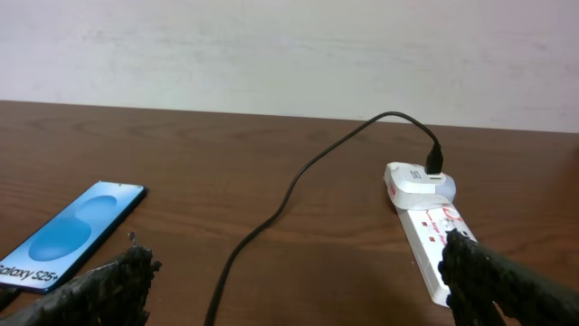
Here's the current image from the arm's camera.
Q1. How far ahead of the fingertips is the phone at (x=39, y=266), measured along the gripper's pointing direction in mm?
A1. 134 mm.

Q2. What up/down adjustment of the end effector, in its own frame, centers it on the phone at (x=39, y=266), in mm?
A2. 131 mm down.

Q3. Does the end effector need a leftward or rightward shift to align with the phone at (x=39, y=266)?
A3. Left.

